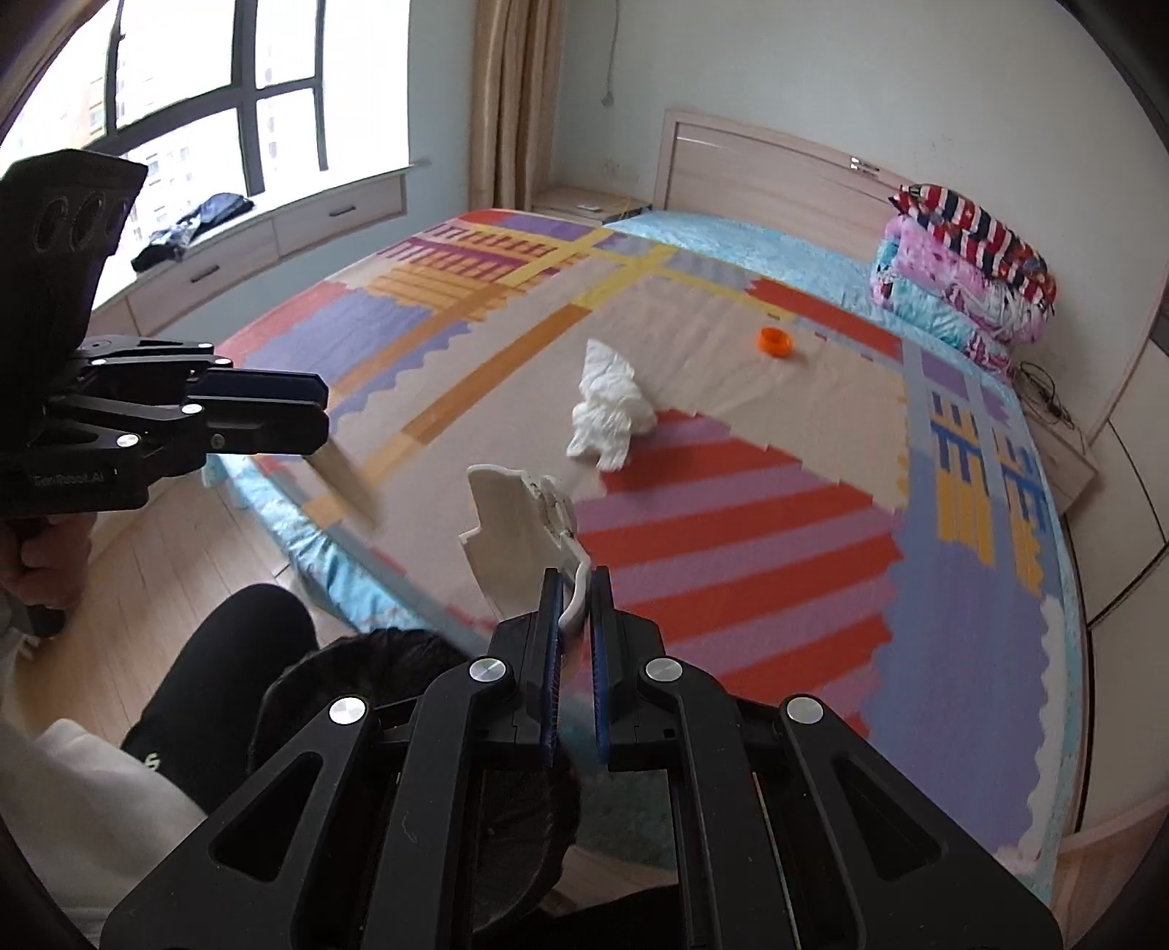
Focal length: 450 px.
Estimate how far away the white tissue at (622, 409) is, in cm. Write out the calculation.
Physical size ≈ 4.4 cm
Opposite edges: (583, 401), (656, 417)
Size in pixels = √((656 − 583)² + (417 − 401)²) = 75 px
Distance from the camera = focal length × physical size / size in pixels = 450 × 4.4 / 75 = 26.4 cm
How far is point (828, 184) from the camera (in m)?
1.325
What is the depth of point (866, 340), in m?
0.378
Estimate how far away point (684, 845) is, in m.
0.046
